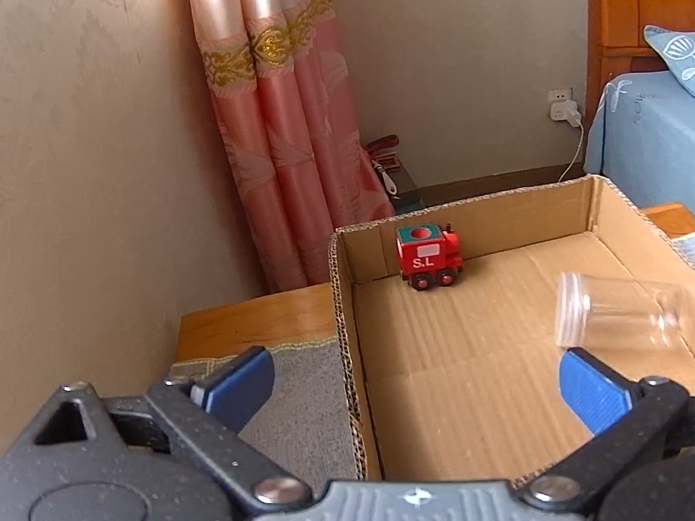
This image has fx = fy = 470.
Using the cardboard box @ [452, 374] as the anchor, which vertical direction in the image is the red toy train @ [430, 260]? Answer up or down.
up
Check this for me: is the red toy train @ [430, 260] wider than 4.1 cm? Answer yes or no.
yes
